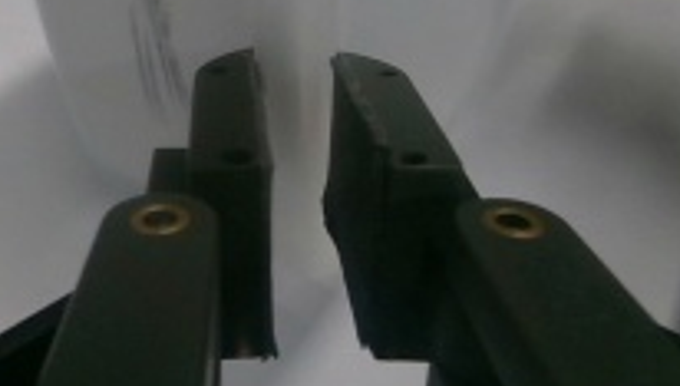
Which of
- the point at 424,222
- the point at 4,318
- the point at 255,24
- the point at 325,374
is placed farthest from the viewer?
the point at 325,374

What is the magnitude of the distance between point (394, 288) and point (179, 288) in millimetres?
31

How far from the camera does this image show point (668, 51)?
0.36m

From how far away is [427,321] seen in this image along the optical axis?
0.09 metres

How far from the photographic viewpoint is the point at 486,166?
249 mm

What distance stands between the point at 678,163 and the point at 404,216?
271 mm

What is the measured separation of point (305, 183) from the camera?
0.13m

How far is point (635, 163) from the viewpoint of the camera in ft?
0.98

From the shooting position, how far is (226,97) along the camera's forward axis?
9.8 centimetres

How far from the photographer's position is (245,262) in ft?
0.28

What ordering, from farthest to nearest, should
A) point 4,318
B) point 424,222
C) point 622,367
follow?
1. point 4,318
2. point 424,222
3. point 622,367

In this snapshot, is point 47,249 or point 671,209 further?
point 671,209

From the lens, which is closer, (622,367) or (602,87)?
(622,367)

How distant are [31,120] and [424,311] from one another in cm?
11.7

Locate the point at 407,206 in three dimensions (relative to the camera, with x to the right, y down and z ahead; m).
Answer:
(0.007, 0.001, 0.083)

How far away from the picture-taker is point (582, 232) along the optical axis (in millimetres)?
260

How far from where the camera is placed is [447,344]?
0.274ft

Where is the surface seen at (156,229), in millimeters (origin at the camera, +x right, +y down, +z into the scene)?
(-19, 4, 71)

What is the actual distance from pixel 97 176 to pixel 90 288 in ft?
0.37

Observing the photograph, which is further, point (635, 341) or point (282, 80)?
point (282, 80)

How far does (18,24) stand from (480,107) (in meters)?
0.16

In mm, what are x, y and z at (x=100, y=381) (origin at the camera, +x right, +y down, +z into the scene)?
(-18, 14, 54)
